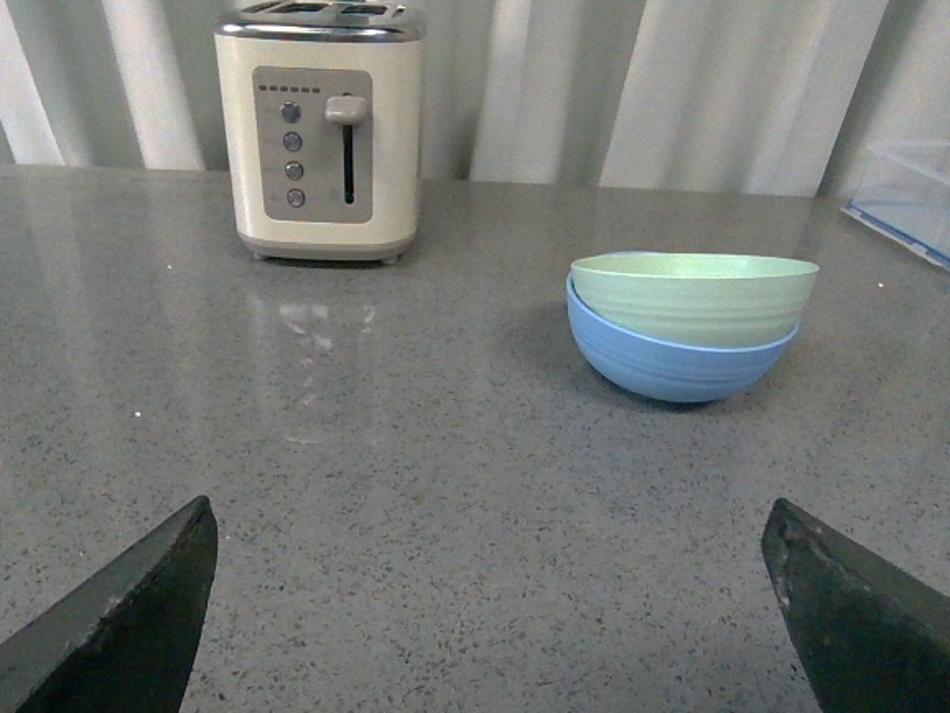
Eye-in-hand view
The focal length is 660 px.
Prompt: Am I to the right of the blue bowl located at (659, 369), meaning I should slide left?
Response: no

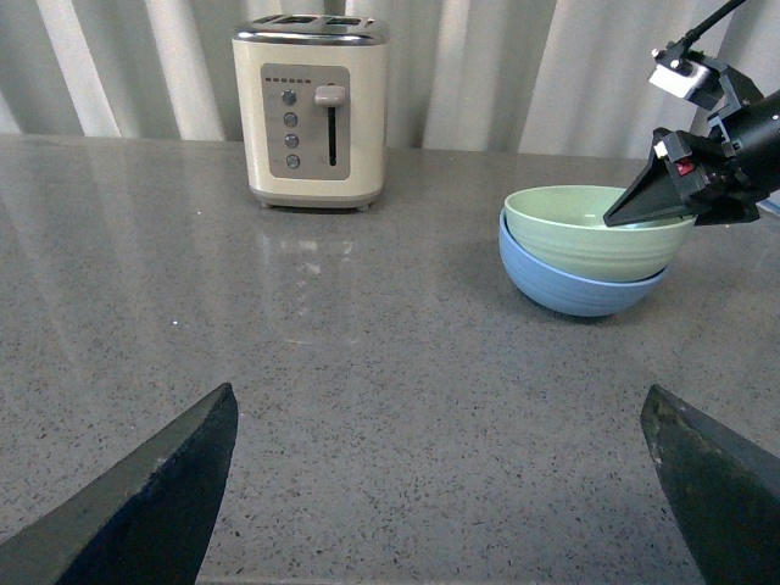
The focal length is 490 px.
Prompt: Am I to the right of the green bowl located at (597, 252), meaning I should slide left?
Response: no

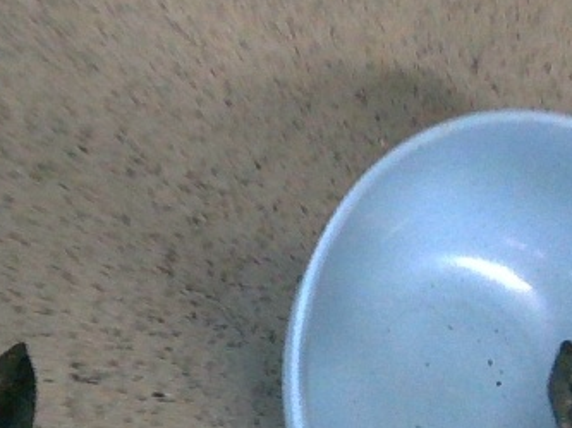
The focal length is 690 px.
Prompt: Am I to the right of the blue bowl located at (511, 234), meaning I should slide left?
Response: no

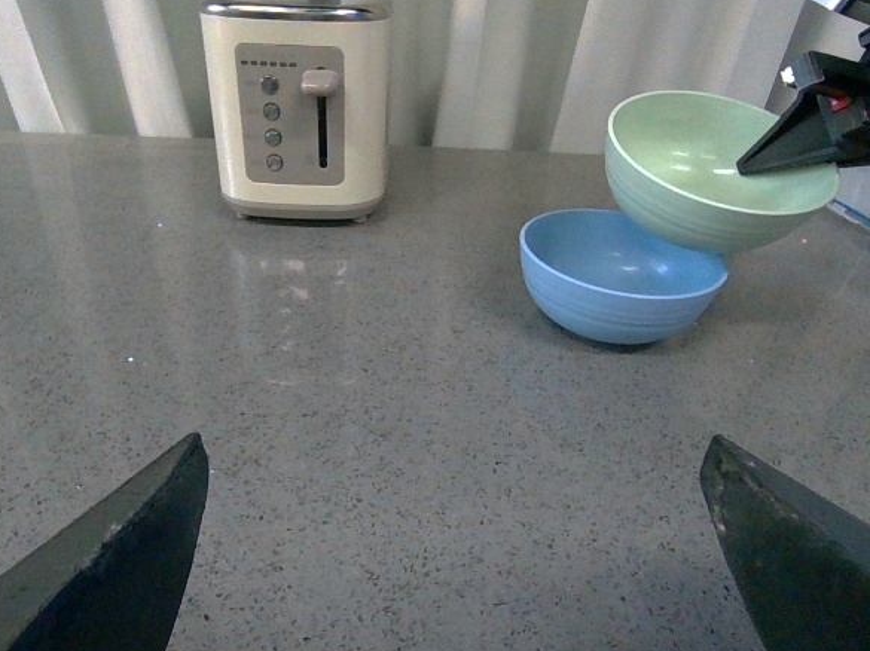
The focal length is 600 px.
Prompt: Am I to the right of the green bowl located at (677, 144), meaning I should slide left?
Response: no

